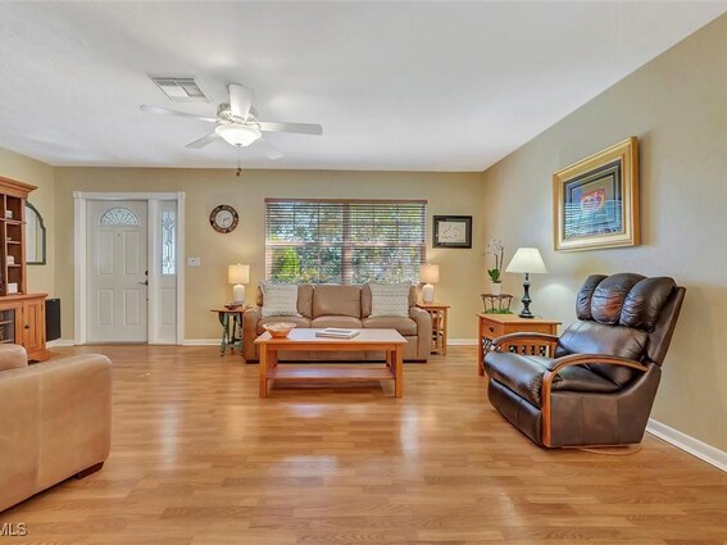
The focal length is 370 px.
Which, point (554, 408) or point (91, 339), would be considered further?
point (91, 339)

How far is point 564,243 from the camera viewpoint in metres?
3.49

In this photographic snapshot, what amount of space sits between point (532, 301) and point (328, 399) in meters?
2.49

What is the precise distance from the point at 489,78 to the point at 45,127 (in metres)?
4.06

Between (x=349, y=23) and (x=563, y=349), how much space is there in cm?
260

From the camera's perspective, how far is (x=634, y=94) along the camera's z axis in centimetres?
273

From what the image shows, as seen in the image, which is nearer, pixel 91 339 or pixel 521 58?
pixel 521 58

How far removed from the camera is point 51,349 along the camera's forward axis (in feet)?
15.3

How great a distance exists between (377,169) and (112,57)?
3.40 metres

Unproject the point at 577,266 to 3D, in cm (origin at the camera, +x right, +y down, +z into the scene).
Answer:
(188, -6, 336)

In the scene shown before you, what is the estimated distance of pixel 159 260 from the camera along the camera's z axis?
5.02 m

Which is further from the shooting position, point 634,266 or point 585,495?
point 634,266

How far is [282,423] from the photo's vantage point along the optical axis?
8.48 feet

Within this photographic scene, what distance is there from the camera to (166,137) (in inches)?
151

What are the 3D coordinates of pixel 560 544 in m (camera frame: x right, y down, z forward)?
(0.78, 1.08, 1.52)

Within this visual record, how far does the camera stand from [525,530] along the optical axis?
1.59 metres

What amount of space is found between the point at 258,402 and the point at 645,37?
3612 mm

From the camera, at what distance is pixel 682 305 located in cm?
237

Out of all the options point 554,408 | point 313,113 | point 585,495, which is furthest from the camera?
point 313,113

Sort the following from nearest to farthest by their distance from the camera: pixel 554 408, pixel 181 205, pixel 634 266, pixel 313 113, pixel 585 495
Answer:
pixel 585 495
pixel 554 408
pixel 634 266
pixel 313 113
pixel 181 205

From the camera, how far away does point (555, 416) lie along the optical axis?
2.23 meters

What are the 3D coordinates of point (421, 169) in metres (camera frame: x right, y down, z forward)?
(0.80, -1.44, 5.24)

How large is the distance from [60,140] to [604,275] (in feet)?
17.7
